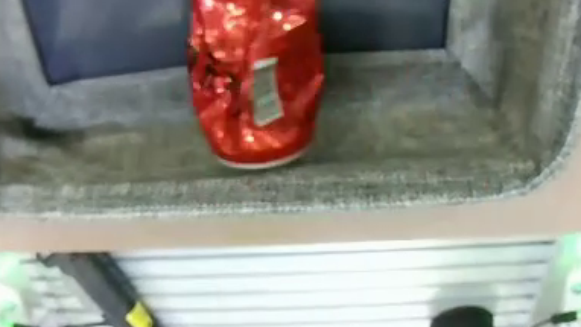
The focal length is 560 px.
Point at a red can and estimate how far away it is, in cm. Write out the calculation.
Position in the image: (256, 66)
Endpoints: (192, 17), (316, 9)
Size in pixels = √((316 − 192)² + (17 − 9)²) = 124 px
Actual size ≈ 5.1 cm
Depth = focal length × actual size ÷ size in pixels = 560 × 5.1 ÷ 124 = 23.0 cm
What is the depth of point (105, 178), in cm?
25.2
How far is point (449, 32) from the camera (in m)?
0.252
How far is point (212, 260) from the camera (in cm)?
57.5
